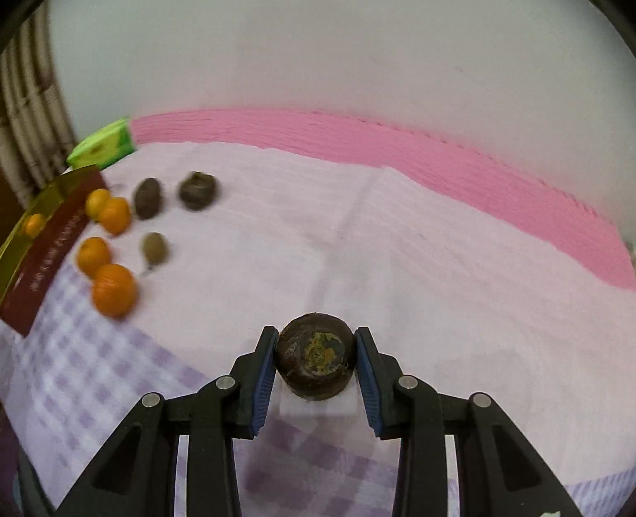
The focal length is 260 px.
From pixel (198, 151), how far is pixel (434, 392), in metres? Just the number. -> 0.365
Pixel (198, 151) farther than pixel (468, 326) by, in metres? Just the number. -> 0.156
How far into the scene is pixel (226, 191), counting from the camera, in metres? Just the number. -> 0.238
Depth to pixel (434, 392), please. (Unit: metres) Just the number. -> 0.068
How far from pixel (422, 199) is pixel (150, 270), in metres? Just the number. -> 0.254
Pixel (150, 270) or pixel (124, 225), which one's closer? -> pixel (150, 270)
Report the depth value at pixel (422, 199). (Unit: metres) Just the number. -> 0.230
